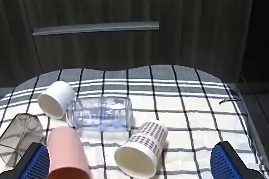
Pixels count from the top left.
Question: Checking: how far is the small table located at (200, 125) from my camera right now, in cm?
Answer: The z-distance from the camera to the small table located at (200, 125) is 49.0 cm.

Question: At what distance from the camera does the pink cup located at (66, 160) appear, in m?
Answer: The camera sees the pink cup located at (66, 160) at a depth of 0.353 m.

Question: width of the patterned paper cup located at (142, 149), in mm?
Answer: Width-wise, the patterned paper cup located at (142, 149) comes in at 64 mm.

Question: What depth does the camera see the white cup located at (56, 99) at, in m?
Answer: The distance between the lens and the white cup located at (56, 99) is 0.495 m.

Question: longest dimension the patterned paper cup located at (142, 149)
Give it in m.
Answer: The longest visible dimension of the patterned paper cup located at (142, 149) is 0.105 m.

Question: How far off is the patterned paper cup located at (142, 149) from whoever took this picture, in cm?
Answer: From where the picture was taken, the patterned paper cup located at (142, 149) is about 36.7 cm away.

